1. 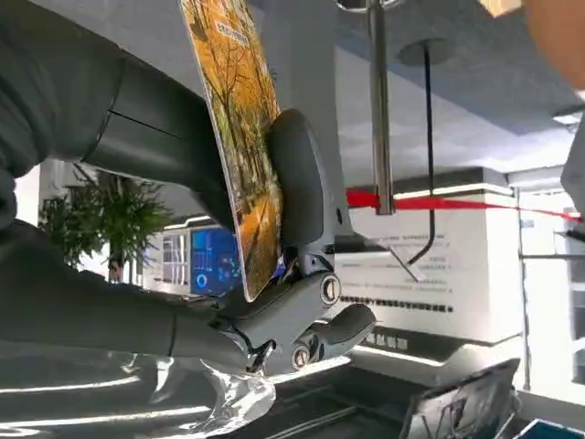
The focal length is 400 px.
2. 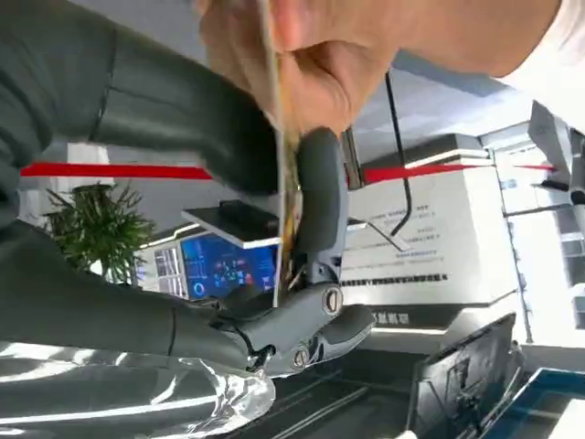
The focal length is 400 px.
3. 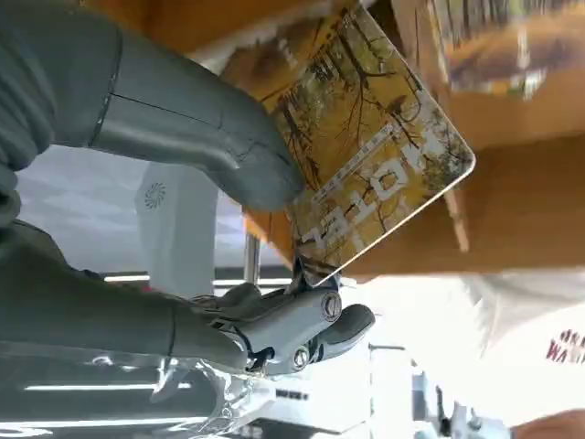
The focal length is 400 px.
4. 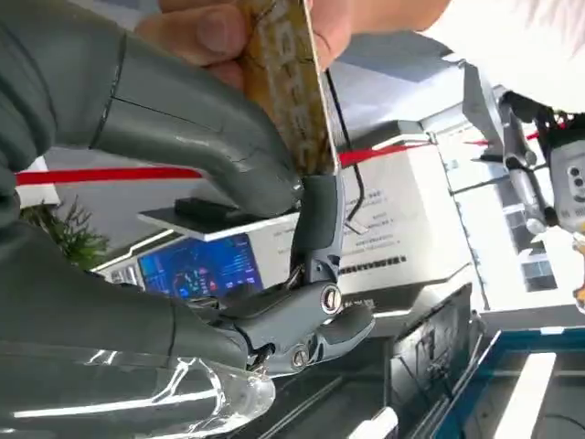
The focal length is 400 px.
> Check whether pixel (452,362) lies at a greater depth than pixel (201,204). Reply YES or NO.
YES
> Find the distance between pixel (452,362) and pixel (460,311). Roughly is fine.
0.4 m
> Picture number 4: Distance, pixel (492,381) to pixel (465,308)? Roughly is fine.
0.6 m
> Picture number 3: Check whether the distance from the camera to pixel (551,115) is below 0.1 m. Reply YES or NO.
NO
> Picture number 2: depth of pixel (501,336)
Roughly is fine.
3.0 m
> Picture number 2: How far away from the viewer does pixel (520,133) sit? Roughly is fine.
5.0 m
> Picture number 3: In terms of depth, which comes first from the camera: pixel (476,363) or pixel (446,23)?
Pixel (446,23)
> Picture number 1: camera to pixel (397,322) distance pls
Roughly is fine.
5.1 m
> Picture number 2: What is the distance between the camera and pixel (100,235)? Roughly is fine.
2.2 m
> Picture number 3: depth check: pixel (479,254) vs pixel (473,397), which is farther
Pixel (473,397)
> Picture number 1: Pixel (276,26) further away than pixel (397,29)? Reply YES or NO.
NO
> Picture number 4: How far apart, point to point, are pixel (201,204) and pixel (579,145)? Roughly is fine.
1.4 m
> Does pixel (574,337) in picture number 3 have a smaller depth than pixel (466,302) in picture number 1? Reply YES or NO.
YES
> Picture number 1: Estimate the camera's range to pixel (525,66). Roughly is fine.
2.3 m
